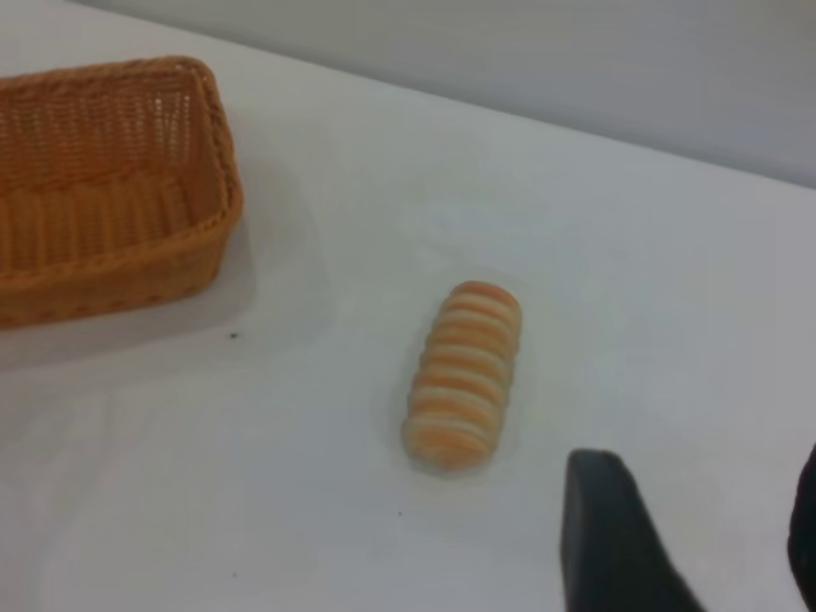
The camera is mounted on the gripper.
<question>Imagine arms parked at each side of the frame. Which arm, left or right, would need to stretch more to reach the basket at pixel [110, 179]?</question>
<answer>right</answer>
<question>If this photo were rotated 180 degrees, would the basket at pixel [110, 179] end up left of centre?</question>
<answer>no</answer>
